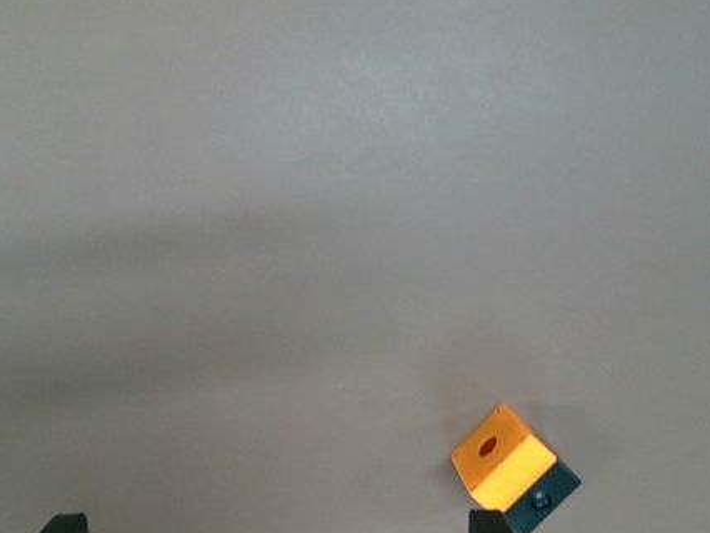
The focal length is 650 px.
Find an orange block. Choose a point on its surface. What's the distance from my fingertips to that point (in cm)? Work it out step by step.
Where the fingertips would meet: pixel (279, 520), depth ≈ 16.4 cm
Orange block: pixel (502, 458), depth ≈ 53.3 cm
Ahead = object depth - fingertip depth = 53.3 - 16.4 = 36.9 cm
Right of the fingertips ≈ 16.0 cm
Down from the fingertips ≈ 8.4 cm
Straight-line distance = sqrt(ahead^2 + right^2 + down^2) = sqrt(36.9^2 + 16.0^2 + 8.4^2) = 41.1 cm
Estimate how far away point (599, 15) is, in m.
0.534
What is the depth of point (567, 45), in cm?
53.8
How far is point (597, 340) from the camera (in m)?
0.589
